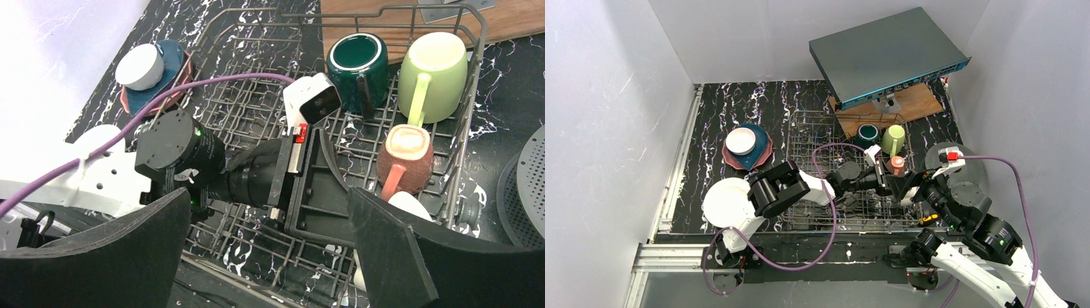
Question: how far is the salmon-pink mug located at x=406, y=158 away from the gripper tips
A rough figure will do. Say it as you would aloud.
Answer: twenty-one centimetres

